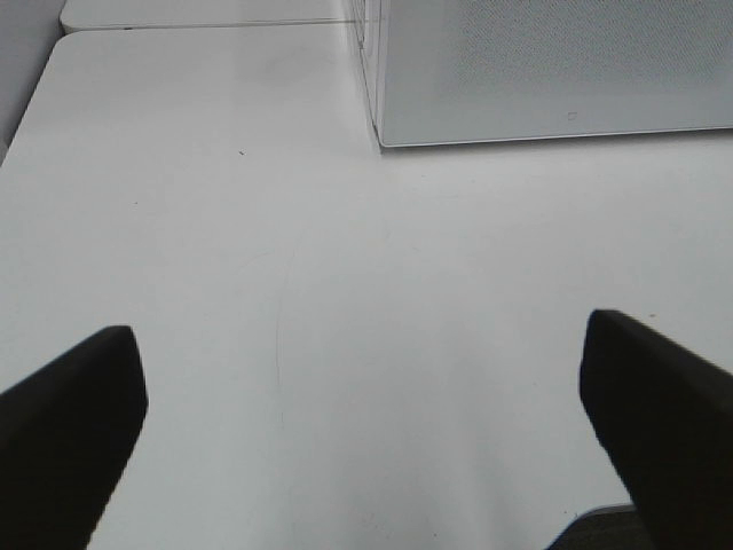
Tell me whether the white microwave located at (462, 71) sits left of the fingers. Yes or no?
no
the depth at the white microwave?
18.4 in, roughly.
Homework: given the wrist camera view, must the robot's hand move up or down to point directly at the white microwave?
Needs to go up.
